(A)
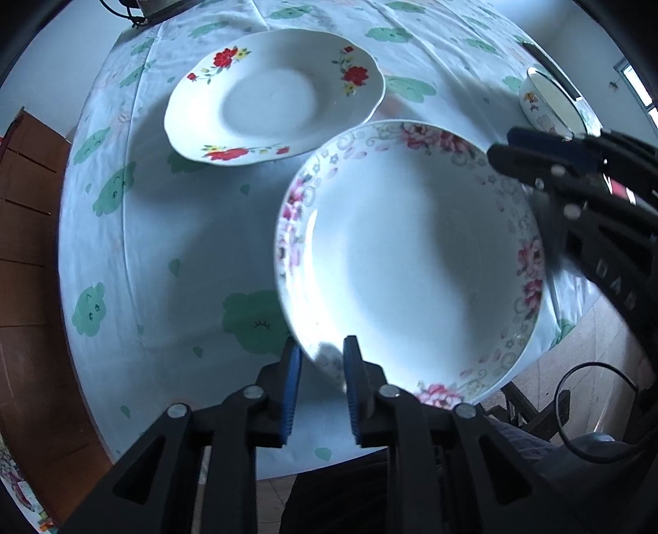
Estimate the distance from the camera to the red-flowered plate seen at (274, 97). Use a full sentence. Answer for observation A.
Relative to the camera, the red-flowered plate seen at (274, 97) sits at a depth of 17.4 centimetres.
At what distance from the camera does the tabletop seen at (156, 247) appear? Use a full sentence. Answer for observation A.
From the look of it, the tabletop seen at (156, 247) is 16.6 centimetres from the camera.
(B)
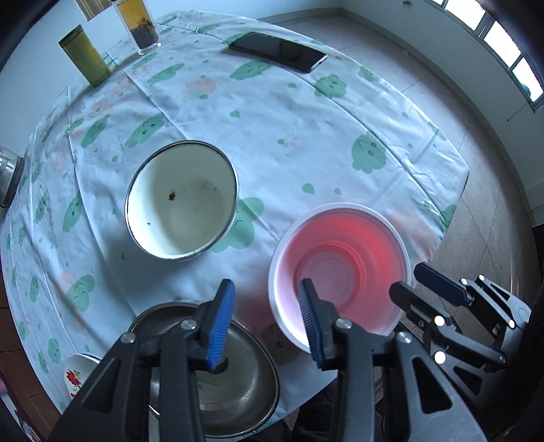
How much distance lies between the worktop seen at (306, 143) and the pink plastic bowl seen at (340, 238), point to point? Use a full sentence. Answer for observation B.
A string stretched from the worktop seen at (306, 143) to the pink plastic bowl seen at (340, 238) would measure 11.6 centimetres.
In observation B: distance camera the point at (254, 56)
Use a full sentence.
The point at (254, 56) has a depth from the camera of 25.2 centimetres.
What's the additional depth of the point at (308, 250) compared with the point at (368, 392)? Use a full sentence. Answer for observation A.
The depth gap between the point at (368, 392) and the farther point at (308, 250) is 6.2 centimetres.
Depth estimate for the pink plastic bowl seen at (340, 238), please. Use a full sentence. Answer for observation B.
From where the picture was taken, the pink plastic bowl seen at (340, 238) is about 17.2 centimetres away.
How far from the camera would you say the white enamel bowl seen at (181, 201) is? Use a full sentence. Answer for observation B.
The white enamel bowl seen at (181, 201) sits 20.8 centimetres from the camera.
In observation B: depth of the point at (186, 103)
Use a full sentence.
From the look of it, the point at (186, 103) is 23.3 centimetres from the camera.
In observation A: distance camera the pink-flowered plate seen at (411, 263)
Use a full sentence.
Measured from the camera, the pink-flowered plate seen at (411, 263) is 14.9 centimetres away.
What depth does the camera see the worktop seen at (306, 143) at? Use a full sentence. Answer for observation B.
From where the picture was taken, the worktop seen at (306, 143) is about 21.7 centimetres away.
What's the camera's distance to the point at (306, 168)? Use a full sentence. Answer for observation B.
The point at (306, 168) lies at roughly 21.1 centimetres from the camera.
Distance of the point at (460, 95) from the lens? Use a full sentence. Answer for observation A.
The image puts the point at (460, 95) at a depth of 17.4 centimetres.
